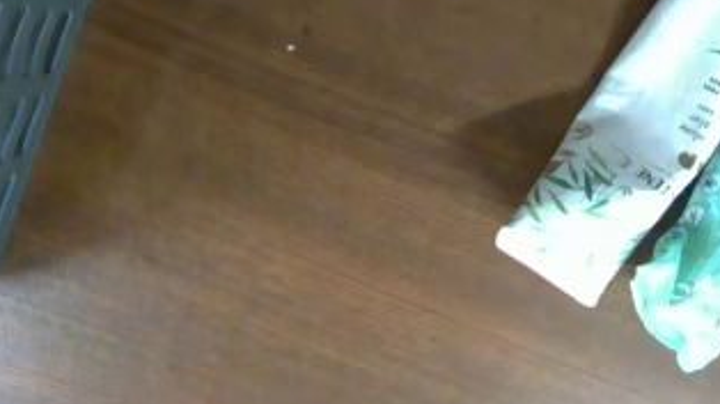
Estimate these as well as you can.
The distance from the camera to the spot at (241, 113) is 36.5 cm.
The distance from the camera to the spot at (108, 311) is 38.6 cm.
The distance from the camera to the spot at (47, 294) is 38.6 cm.
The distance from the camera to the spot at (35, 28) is 29.0 cm.
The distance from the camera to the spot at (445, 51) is 35.4 cm.
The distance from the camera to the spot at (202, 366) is 38.7 cm.
